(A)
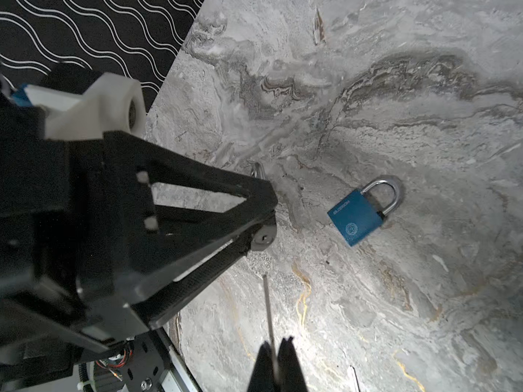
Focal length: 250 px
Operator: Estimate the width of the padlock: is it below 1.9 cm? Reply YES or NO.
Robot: NO
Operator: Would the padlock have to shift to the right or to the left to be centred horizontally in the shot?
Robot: left
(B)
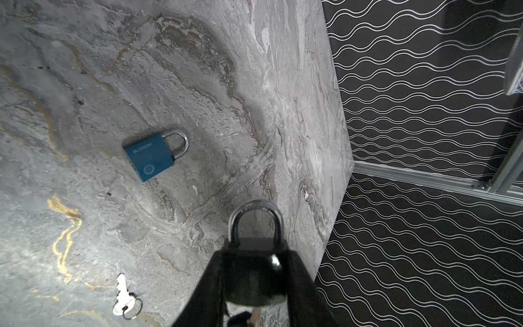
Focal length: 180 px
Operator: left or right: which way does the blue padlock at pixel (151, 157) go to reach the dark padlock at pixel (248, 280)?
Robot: right
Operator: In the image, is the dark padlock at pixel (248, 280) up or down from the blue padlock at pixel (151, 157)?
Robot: down
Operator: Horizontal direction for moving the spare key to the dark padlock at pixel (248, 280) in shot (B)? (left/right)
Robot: right
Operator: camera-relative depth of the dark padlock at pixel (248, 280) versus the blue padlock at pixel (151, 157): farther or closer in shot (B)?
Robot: closer
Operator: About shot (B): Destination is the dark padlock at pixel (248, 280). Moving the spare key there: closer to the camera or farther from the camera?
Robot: closer
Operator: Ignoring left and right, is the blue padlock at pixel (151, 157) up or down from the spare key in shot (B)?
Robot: up
